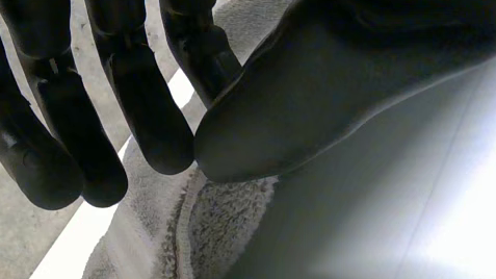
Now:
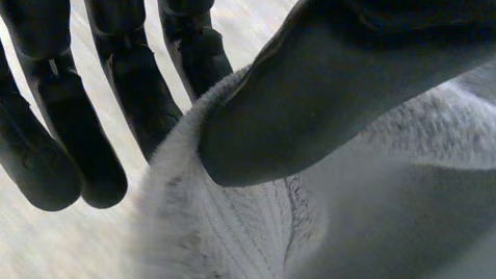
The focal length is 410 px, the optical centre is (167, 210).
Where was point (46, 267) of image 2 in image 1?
out of view
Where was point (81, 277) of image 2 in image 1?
out of view
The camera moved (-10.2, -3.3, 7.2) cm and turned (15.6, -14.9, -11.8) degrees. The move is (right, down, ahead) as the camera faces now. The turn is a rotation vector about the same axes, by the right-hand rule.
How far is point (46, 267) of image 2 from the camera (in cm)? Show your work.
Match in image 1: out of view, so can't triangulate
Depth ≈ 53.0 cm
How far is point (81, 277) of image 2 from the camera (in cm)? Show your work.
Match in image 1: out of view, so can't triangulate
Depth ≈ 53.8 cm
